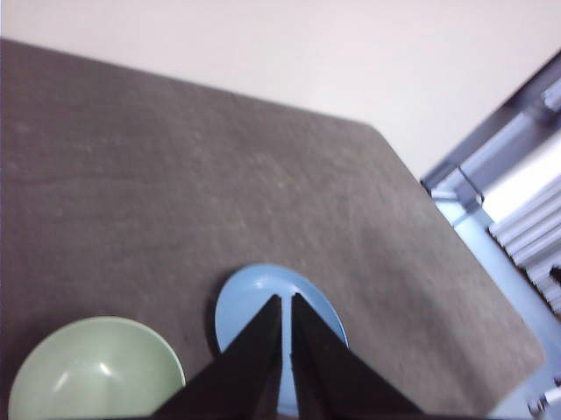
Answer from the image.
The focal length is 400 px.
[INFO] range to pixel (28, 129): 0.526m.
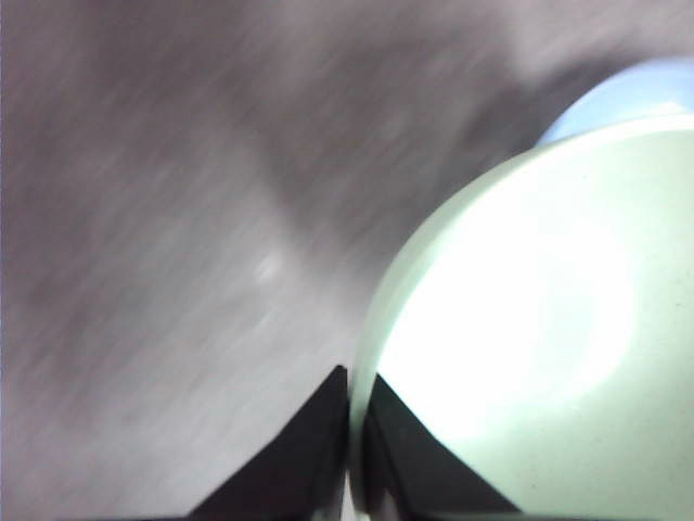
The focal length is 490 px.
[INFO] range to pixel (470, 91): 0.249m.
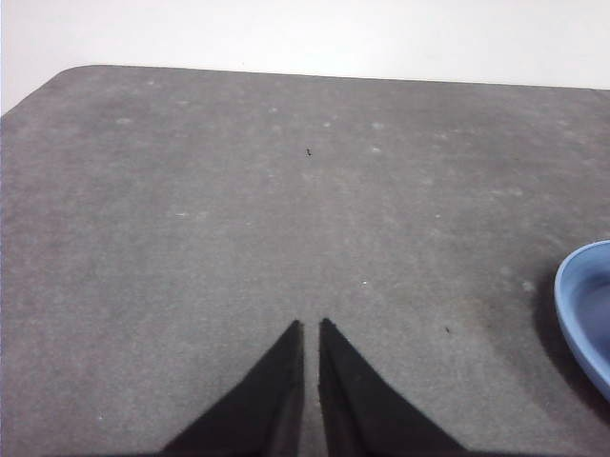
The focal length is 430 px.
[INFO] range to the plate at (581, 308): 0.295m.
